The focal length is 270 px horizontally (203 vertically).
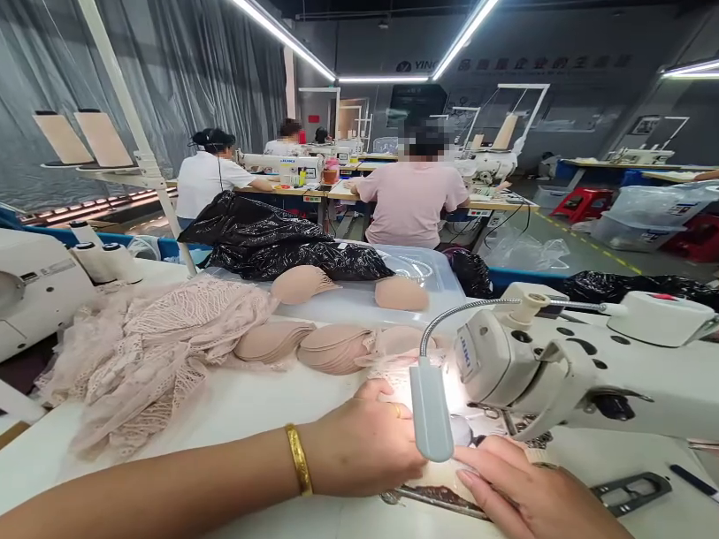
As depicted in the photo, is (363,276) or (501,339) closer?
(501,339)

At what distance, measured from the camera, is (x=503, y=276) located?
85.0 cm

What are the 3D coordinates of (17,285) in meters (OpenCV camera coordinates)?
(-0.450, 0.029, 0.302)

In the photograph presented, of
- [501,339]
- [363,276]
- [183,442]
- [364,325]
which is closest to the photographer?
[501,339]

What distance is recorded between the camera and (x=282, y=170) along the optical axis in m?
1.572

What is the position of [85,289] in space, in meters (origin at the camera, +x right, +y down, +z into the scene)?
(-0.457, 0.044, 0.399)

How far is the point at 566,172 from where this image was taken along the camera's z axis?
3968 millimetres

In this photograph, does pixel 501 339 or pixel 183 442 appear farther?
pixel 183 442

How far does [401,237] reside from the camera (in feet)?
4.322

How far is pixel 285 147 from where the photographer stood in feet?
7.084

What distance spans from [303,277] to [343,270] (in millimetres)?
92

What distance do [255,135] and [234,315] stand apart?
184.29 inches

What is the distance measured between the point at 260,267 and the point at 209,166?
1.093 metres

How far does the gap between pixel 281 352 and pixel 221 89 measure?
425.1cm

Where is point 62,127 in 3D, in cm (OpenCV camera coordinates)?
(-53.2, -33.9, 42.0)

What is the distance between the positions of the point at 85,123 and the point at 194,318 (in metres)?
0.442

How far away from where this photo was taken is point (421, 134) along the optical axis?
497.2 cm

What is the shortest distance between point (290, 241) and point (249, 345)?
0.299m

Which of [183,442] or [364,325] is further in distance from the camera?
[364,325]

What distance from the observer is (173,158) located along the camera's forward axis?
2765 millimetres

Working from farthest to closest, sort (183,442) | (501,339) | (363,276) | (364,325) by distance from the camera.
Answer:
(363,276)
(364,325)
(183,442)
(501,339)

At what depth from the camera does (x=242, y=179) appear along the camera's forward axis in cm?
131.8

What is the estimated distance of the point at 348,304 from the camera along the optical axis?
0.529m
